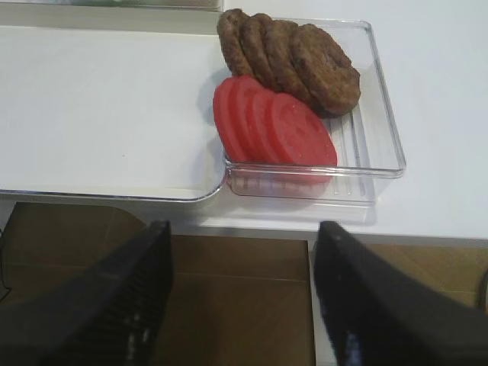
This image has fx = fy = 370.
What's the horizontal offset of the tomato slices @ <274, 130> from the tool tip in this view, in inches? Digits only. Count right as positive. 0.9
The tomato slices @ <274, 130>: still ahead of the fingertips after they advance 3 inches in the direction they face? Yep.
